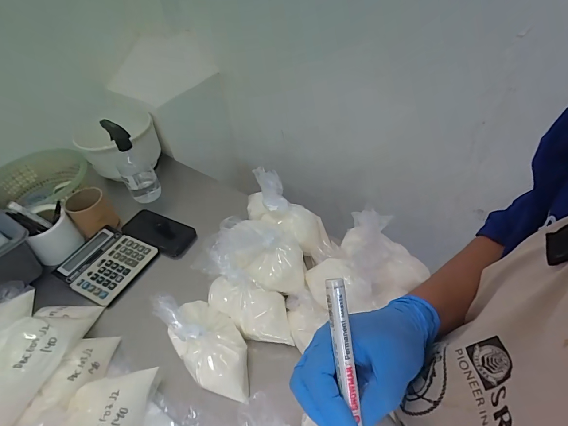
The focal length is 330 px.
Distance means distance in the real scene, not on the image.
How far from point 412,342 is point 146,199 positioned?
2.503 ft

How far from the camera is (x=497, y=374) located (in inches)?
9.24

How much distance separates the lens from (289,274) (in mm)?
568

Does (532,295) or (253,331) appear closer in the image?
(532,295)

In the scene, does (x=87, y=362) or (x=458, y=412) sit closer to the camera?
(x=458, y=412)

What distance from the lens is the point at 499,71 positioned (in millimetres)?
611

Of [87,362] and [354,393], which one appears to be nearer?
[354,393]

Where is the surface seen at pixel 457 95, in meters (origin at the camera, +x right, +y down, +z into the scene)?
(0.341, -0.232, 0.653)

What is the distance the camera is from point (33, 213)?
73.4cm

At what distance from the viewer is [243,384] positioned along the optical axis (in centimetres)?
49.2

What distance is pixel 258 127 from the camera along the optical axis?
3.271 feet

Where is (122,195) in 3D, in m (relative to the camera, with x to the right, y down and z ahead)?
(-0.473, -0.051, 0.972)

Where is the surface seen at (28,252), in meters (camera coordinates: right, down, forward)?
(-0.527, 0.081, 0.685)

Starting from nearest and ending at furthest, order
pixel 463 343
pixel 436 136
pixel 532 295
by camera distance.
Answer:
pixel 532 295 → pixel 463 343 → pixel 436 136

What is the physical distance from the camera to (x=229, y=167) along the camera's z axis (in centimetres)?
110.9

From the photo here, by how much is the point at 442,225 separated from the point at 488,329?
2.251 ft

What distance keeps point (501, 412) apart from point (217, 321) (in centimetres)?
42.9

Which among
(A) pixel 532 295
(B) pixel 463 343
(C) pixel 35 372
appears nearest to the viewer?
(A) pixel 532 295

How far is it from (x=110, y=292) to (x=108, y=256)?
101 millimetres

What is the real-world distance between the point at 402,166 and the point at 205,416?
2.096 ft

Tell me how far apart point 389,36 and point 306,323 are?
437 millimetres

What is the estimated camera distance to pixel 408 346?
284 mm

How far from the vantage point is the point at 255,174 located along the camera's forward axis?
0.58 meters
